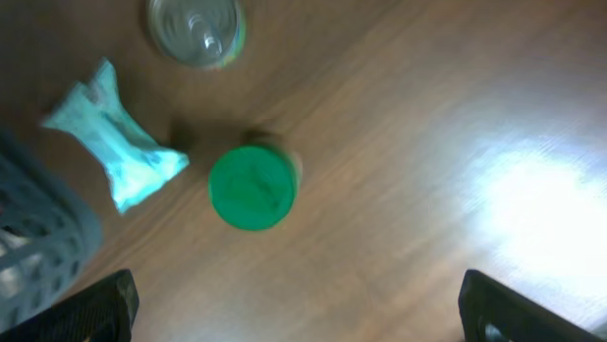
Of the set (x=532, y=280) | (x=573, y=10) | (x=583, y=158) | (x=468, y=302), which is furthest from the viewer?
(x=532, y=280)

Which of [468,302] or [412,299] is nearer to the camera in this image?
[468,302]

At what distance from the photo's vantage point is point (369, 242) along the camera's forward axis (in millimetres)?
329

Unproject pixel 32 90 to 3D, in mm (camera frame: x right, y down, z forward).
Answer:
(-274, -81, 315)

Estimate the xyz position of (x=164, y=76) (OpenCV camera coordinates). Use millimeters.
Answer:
(-134, -92, 305)

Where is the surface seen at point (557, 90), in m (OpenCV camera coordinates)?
(0.230, -0.073, 0.288)

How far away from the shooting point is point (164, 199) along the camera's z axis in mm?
332

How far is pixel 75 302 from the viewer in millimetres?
71

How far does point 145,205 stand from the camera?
13.17 inches

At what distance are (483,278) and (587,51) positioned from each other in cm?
31.1

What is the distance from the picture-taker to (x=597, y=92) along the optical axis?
0.941 feet

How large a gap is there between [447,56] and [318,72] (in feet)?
0.383

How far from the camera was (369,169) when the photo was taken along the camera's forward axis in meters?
0.313

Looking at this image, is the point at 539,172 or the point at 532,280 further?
the point at 532,280

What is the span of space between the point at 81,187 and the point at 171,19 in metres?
0.205

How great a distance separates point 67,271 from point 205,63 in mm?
224

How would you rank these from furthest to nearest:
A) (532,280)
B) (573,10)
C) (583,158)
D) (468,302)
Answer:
1. (532,280)
2. (583,158)
3. (573,10)
4. (468,302)

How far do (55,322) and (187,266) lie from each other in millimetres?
302

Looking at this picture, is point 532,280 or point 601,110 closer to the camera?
point 601,110

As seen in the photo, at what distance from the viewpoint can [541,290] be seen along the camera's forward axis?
33.0 centimetres

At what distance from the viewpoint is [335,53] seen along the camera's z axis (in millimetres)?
292

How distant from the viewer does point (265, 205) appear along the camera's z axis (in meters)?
0.239

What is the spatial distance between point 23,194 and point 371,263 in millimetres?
334
